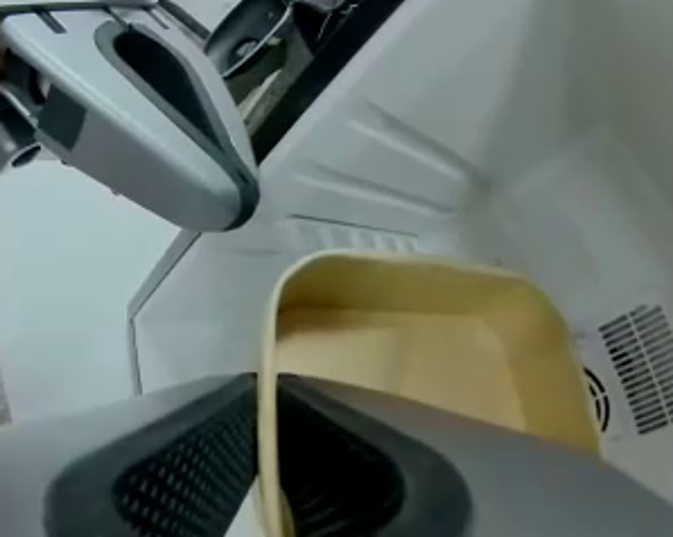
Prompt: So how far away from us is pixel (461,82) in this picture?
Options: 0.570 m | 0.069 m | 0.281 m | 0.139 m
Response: 0.139 m

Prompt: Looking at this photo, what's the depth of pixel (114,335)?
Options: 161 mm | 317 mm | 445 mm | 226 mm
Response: 317 mm

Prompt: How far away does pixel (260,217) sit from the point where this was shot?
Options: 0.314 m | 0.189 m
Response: 0.189 m

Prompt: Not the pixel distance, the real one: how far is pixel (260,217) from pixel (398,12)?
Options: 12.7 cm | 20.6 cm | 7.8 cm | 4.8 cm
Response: 12.7 cm

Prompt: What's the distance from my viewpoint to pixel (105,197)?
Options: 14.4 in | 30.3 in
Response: 14.4 in

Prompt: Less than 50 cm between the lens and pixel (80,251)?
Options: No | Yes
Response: Yes

